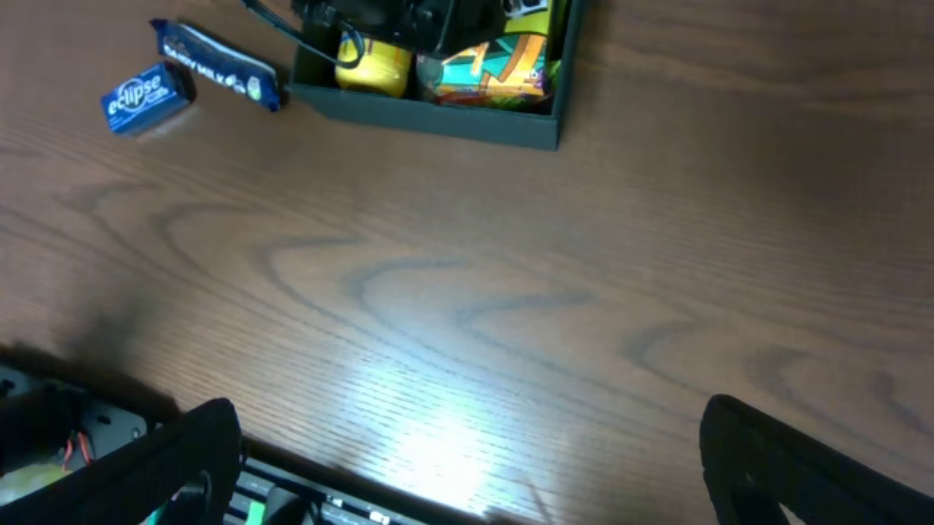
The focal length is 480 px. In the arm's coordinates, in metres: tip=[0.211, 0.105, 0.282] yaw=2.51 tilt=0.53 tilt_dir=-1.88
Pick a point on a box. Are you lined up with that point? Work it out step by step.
Box: at (517, 129)
Where the gripper would land: (530, 328)
Offset right in the picture: about -0.007 m
Offset up in the picture: about 0.148 m
Picture right, in the arm's axes = (cos(yaw), sin(yaw)) = (cos(2.51), sin(2.51)) = (-0.807, 0.590)
Picture up, in the arm's axes = (-sin(yaw), cos(yaw)) = (-0.590, -0.807)
Move = offset right * picture right + offset up * picture up = -0.007 * (-0.807, 0.590) + 0.148 * (-0.590, -0.807) = (-0.082, -0.124) m
Target = tip + move = (0.211, 0.105) + (-0.082, -0.124) = (0.129, -0.019) m
Length of the move = sqrt((-0.082)^2 + (-0.124)^2) = 0.149 m
Lined up (within 0.02 m)? 0.149 >= 0.02, so no
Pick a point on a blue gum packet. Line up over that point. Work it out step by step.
Blue gum packet: at (235, 70)
Where the gripper would land: (530, 328)
Offset right in the picture: about -0.252 m
Offset up in the picture: about 0.219 m
Picture right, in the arm's axes = (cos(yaw), sin(yaw)) = (cos(2.51), sin(2.51)) = (-0.807, 0.590)
Picture up, in the arm's axes = (-sin(yaw), cos(yaw)) = (-0.590, -0.807)
Move = offset right * picture right + offset up * picture up = -0.252 * (-0.807, 0.590) + 0.219 * (-0.590, -0.807) = (0.074, -0.325) m
Target = tip + move = (0.211, 0.105) + (0.074, -0.325) = (0.285, -0.220) m
Length of the move = sqrt(0.074^2 + (-0.325)^2) = 0.333 m
Already lined up (within 0.02 m)? 0.333 >= 0.02, so no
